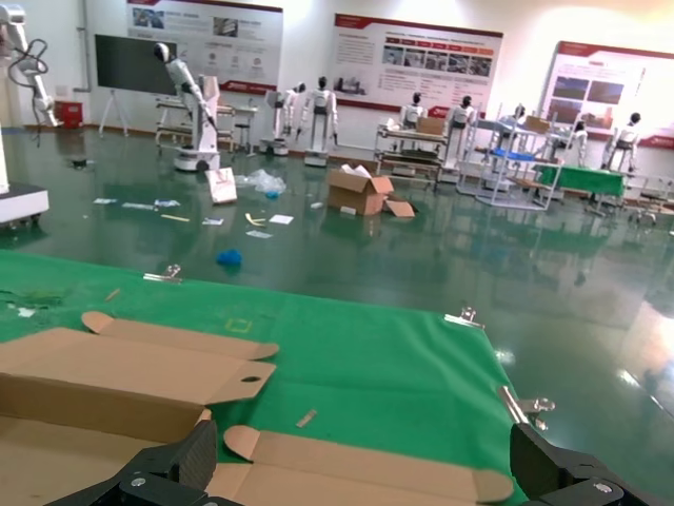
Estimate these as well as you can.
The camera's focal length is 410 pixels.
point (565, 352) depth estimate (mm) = 2176
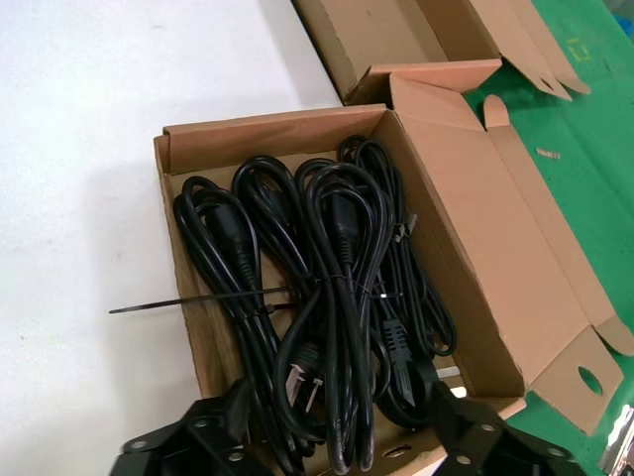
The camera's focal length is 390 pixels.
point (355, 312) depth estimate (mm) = 224
